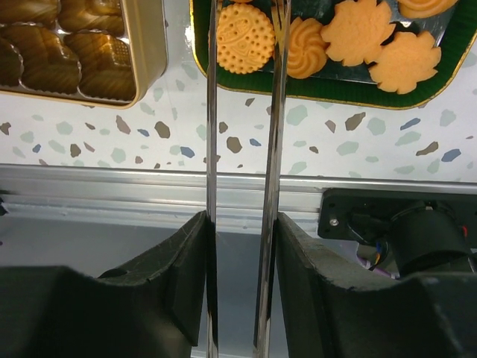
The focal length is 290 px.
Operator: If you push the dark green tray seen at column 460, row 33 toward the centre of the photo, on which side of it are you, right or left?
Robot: right
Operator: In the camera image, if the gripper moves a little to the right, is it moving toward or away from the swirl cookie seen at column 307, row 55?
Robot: toward
